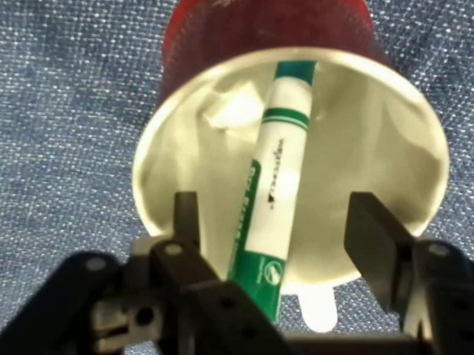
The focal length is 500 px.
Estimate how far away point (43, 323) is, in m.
0.097
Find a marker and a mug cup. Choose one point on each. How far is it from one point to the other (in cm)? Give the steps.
Marker: pixel (281, 171), depth ≈ 16.0 cm
Mug cup: pixel (266, 16), depth ≈ 15.3 cm
Difference across the image ≈ 4.8 cm
Depth difference = 16.0 - 15.3 = 0.7 cm
Total distance = sqrt(difference across the image^2 + depth difference^2) = sqrt(4.8^2 + 0.7^2) = 4.9 cm
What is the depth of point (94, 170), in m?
0.260
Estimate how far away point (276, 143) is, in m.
0.165
